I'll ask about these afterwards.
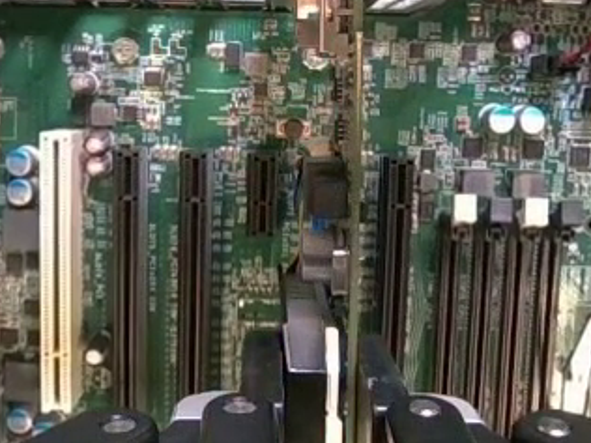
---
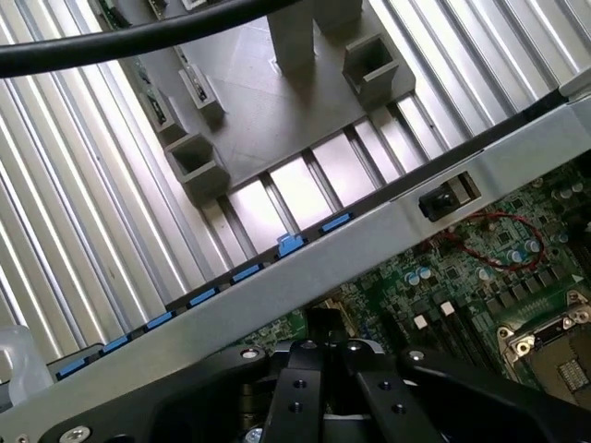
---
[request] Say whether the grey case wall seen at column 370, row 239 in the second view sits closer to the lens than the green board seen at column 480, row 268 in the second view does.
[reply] yes
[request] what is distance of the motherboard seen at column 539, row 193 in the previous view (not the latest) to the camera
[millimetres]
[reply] 224
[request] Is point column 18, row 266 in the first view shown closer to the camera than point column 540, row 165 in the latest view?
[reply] no
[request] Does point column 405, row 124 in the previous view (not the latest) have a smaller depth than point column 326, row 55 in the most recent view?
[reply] yes
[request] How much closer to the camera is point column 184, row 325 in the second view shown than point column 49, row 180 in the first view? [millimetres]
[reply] 92
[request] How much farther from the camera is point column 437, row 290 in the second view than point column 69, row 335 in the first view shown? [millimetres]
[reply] 39
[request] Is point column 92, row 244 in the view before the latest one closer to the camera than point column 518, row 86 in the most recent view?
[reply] yes
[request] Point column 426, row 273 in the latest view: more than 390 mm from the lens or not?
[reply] no
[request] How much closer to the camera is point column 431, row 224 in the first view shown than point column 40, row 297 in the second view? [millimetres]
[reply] 71
